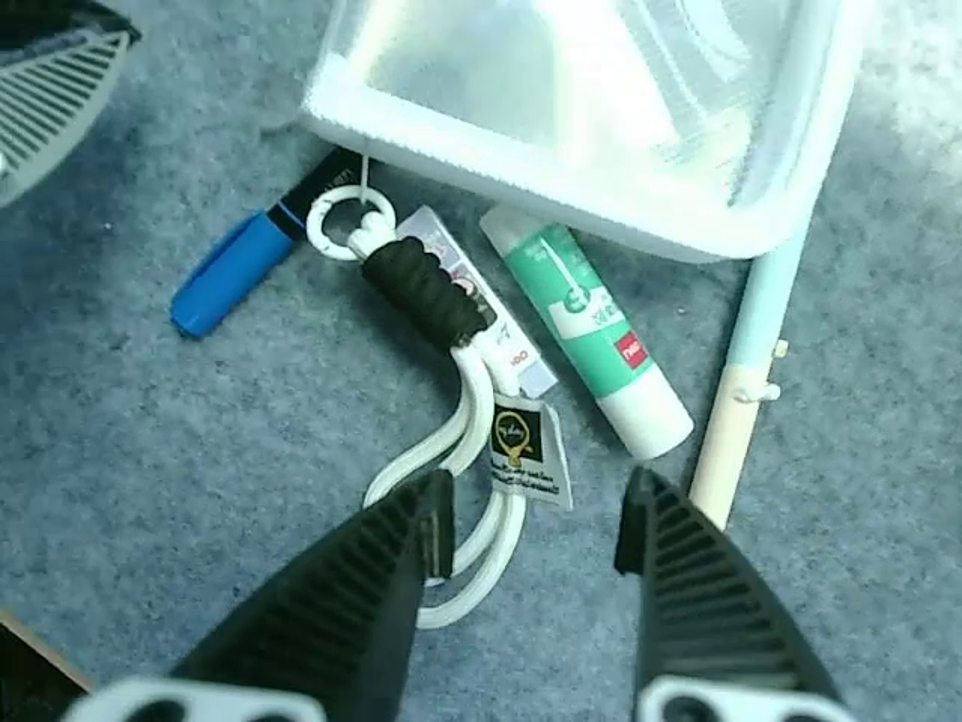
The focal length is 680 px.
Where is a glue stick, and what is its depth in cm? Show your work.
Location: (636, 397)
Edge pixels: (512, 209), (669, 449)
Size in pixels = √((669 − 512)² + (449 − 209)²) = 287 px
Actual size ≈ 7.8 cm
Distance from the camera = focal length × actual size / size in pixels = 680 × 7.8 / 287 = 18.5 cm
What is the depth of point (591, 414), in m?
0.203
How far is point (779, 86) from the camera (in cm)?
19.5
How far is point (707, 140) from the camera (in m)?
0.196
